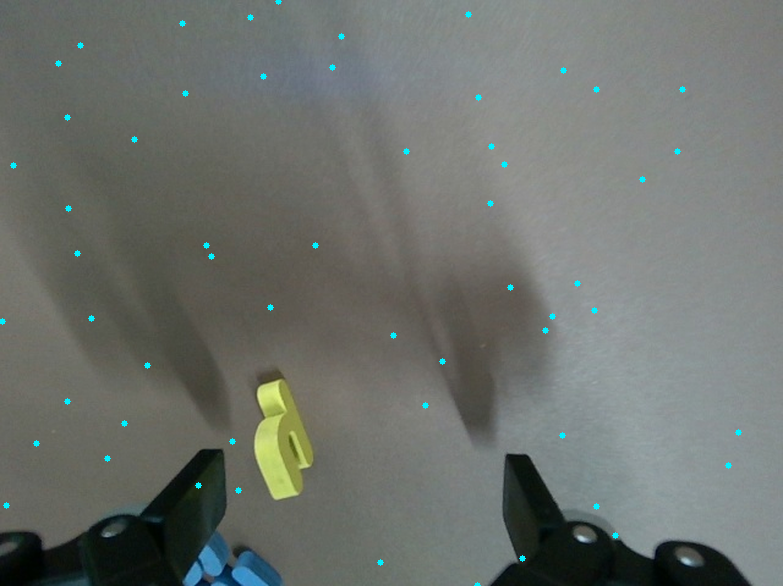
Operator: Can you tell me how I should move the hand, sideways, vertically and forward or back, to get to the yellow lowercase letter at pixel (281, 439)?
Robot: Roughly 2.6 cm to the left, 1.7 cm up and 1.0 cm back.
